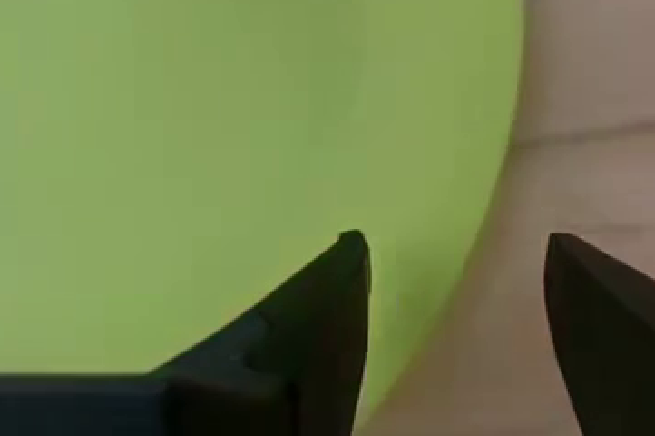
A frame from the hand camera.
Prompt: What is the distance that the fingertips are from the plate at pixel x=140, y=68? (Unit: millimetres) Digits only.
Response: 109

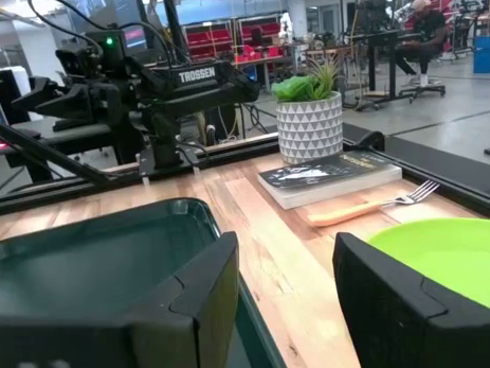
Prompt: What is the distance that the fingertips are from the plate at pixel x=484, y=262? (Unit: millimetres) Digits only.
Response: 345

